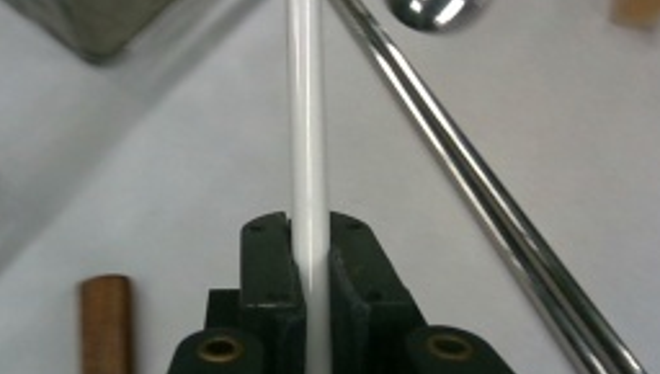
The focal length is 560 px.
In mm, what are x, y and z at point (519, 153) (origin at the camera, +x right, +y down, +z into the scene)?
(65, -11, 207)

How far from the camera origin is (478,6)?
0.761 ft

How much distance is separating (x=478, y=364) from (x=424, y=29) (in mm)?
174

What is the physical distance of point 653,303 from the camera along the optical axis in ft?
0.62

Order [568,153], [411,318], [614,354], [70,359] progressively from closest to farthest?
1. [411,318]
2. [70,359]
3. [614,354]
4. [568,153]

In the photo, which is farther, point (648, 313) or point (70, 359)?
point (648, 313)

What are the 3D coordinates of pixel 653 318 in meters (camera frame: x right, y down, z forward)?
(0.101, 0.042, 0.188)

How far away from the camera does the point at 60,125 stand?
18.6 centimetres

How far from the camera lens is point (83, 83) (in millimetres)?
194

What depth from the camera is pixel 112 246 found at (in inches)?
6.74

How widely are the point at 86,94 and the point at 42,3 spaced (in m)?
0.03

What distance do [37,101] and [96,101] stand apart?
21 millimetres

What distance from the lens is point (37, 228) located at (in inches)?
6.68

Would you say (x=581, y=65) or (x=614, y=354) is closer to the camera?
(x=614, y=354)

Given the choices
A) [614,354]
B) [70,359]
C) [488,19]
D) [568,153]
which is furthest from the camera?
[488,19]

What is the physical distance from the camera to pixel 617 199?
0.20 metres

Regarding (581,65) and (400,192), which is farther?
(581,65)

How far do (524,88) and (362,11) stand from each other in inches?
2.63

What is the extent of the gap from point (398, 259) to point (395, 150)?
39 mm

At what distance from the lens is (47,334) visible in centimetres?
15.7

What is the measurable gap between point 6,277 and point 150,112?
73mm

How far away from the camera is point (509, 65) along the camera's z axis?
0.22m

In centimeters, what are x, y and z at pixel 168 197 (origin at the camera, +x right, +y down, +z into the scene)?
(-5.4, 0.3, 18.1)
